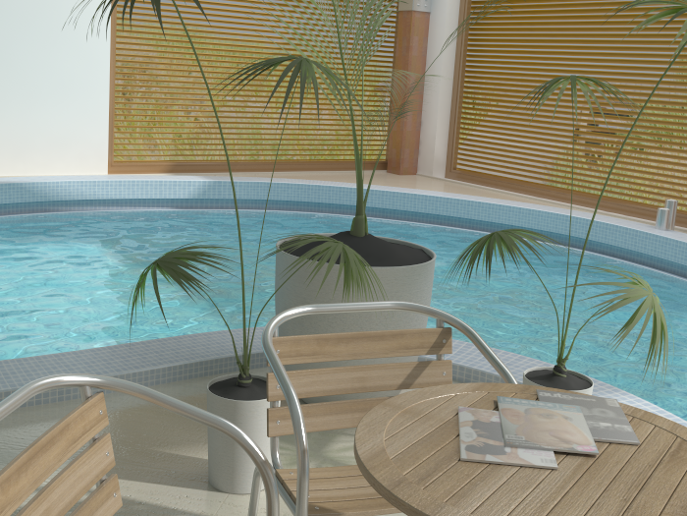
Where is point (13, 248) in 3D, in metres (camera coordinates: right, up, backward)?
(-2.74, 0.08, -7.17)

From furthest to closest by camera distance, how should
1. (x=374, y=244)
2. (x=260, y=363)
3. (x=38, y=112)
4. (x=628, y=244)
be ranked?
1. (x=38, y=112)
2. (x=628, y=244)
3. (x=260, y=363)
4. (x=374, y=244)

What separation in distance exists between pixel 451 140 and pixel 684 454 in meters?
10.3

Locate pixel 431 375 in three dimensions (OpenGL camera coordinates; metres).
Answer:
(0.24, -0.33, -2.45)

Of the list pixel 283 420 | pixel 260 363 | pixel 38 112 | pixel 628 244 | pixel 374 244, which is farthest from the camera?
pixel 38 112

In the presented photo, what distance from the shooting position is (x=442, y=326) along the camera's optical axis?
247 centimetres

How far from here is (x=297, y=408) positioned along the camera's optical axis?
1987 mm

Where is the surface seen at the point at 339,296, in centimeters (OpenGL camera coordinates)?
(-2, -14, -331)

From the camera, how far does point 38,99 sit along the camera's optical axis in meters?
9.22

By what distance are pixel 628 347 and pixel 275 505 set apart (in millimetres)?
4263

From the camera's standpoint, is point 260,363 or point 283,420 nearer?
point 283,420

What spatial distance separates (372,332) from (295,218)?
7130mm

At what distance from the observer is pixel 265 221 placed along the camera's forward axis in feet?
30.0

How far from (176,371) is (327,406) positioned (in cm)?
158

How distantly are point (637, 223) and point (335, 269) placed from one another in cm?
597

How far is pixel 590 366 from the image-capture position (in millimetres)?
5201

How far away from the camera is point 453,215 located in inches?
373

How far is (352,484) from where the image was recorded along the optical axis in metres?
2.19

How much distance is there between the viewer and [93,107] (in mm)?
9581

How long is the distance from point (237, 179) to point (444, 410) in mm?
8219

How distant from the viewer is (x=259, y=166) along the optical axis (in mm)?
11136

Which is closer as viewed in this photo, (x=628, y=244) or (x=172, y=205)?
(x=628, y=244)

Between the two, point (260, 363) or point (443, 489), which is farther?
point (260, 363)
